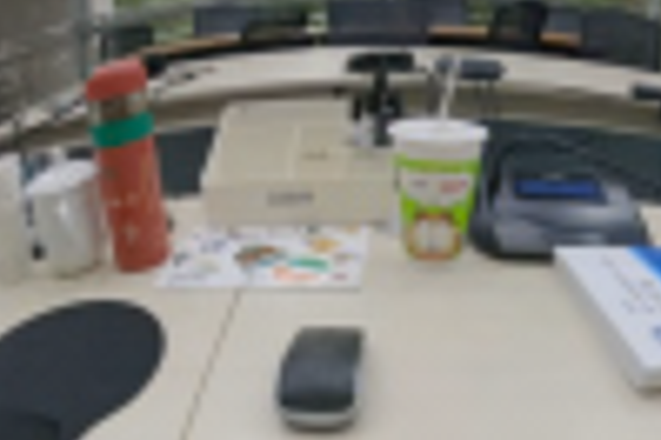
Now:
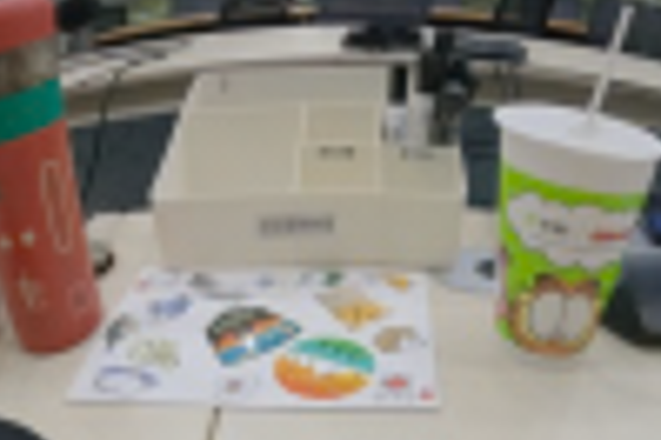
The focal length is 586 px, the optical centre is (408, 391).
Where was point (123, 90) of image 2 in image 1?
[163, 107]
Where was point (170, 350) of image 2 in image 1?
[213, 265]
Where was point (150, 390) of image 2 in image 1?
[202, 283]
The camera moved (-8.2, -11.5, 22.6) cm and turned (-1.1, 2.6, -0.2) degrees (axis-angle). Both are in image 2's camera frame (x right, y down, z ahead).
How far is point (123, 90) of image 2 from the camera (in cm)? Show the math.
Same point in image 1: (163, 107)
Lens distortion: too large to triangulate
Depth by eye ≈ 123.5 cm
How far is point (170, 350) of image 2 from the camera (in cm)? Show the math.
Same point in image 1: (213, 265)
Lens distortion: too large to triangulate
Depth by eye ≈ 32.7 cm
